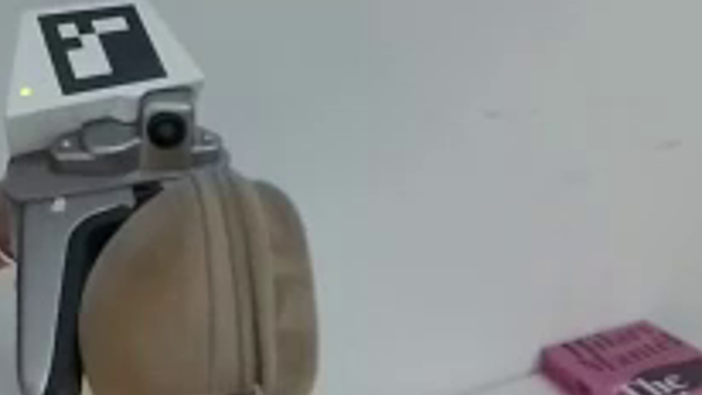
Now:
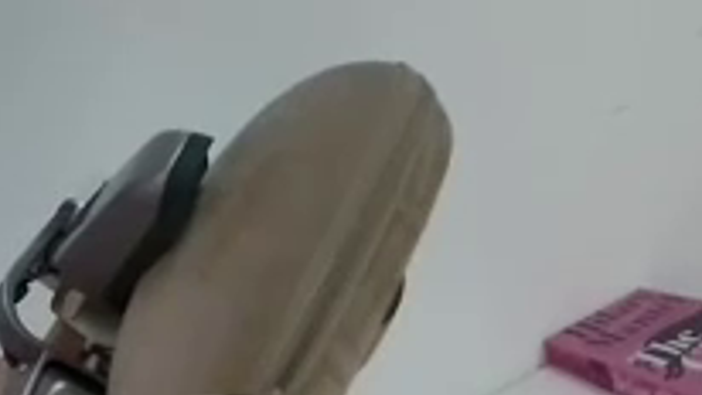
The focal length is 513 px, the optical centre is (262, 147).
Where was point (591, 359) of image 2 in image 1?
[579, 379]
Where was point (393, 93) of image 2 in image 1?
moved
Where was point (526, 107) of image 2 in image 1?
[579, 128]
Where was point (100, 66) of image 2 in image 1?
[180, 25]
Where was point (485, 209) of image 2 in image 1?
[517, 218]
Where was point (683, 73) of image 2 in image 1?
out of view
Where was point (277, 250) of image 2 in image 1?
moved
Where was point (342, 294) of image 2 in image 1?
moved
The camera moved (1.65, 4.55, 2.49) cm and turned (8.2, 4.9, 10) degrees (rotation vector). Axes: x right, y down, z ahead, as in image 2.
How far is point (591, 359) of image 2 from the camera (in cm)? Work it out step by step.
Same point in image 1: (579, 379)
Lens distortion: too large to triangulate
Estimated depth ≈ 45.5 cm
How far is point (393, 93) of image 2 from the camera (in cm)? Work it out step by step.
Same point in image 1: it moved, so can't triangulate
Estimated depth ≈ 15.2 cm
